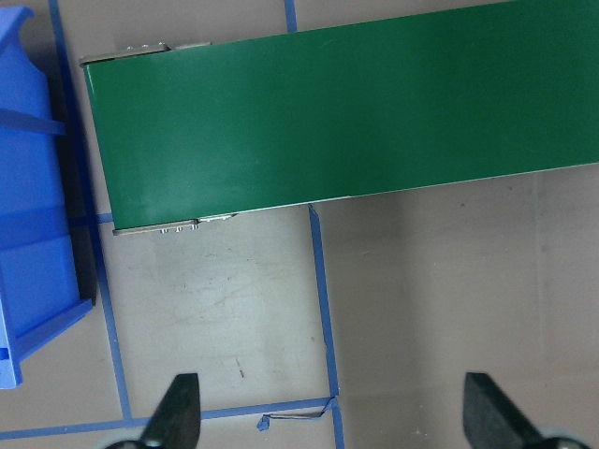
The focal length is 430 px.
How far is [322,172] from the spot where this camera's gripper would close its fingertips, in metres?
0.257

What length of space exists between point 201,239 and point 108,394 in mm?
211

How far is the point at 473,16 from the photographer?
0.379 metres

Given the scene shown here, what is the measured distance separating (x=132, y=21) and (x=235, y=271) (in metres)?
0.281

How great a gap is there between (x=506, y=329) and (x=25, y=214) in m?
0.506

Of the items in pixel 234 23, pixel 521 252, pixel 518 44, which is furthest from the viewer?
pixel 521 252

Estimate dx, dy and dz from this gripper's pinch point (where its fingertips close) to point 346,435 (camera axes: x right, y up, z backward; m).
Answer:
(0.039, -0.185, -0.342)

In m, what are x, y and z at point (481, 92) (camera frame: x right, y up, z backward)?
(0.160, 0.120, -0.386)

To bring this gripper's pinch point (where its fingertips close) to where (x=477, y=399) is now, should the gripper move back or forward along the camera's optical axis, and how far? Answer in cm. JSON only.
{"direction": "back", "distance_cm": 2.6}

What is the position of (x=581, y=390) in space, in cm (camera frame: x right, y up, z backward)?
(32.0, -18.8, -49.4)

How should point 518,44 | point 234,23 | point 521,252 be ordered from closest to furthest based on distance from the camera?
1. point 518,44
2. point 234,23
3. point 521,252

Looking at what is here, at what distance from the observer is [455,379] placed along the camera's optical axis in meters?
0.493

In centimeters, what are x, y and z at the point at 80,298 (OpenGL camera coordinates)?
(-24.5, -8.1, -48.1)

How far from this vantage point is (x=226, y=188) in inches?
15.61

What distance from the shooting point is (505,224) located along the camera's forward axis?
47.1 centimetres

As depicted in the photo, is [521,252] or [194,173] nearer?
[194,173]

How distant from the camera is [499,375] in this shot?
492 millimetres

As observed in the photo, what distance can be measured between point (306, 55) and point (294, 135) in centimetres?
7.0

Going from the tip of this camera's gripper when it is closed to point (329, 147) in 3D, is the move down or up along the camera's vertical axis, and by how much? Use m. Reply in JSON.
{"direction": "up", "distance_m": 0.129}

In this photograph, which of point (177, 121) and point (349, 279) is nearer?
point (177, 121)

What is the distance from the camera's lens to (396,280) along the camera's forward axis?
0.479 m

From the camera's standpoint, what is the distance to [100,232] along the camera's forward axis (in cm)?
47.3

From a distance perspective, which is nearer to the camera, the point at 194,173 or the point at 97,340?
the point at 194,173

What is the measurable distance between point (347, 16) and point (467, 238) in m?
0.266

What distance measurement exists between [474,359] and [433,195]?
0.632ft

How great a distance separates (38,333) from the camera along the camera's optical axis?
38.4 centimetres

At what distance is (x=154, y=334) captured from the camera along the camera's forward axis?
0.488 metres
